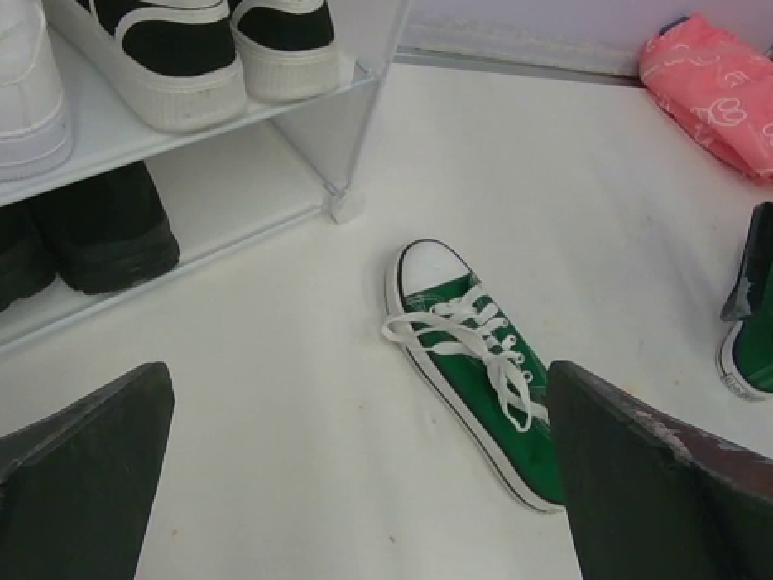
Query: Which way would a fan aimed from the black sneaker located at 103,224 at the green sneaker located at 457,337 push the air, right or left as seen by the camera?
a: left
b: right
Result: b
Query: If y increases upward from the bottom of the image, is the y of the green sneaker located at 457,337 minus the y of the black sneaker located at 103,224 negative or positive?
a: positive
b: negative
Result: b
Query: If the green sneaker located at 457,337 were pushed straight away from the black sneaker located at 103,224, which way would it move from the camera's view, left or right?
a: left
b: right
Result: b
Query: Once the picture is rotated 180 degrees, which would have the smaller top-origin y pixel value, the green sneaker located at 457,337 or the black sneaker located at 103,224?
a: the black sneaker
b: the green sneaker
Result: b
